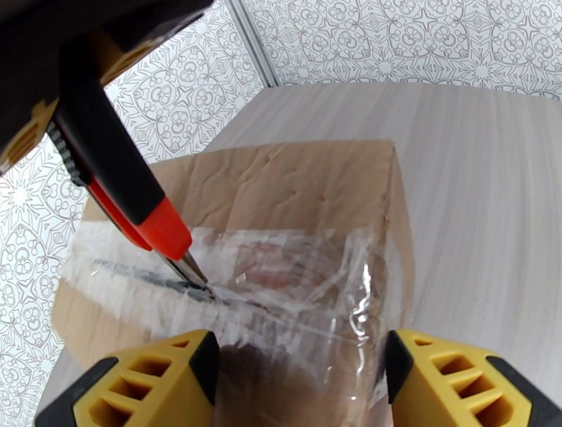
the point at [109, 161] depth - 6 centimeters.
measured depth of the point at [330, 25] - 53 centimeters.
estimated 3D distance, the point at [171, 242] to the point at [369, 270] - 6 centimeters.
the point at [465, 95] ↔ the point at [109, 161] distance - 51 centimeters.
distance camera to the point at [527, 170] - 27 centimeters.
the point at [150, 222] distance from viewpoint - 8 centimeters.
the point at [171, 242] or the point at [465, 95] in front - The point at [171, 242].
estimated depth of the point at [369, 270] - 9 centimeters.
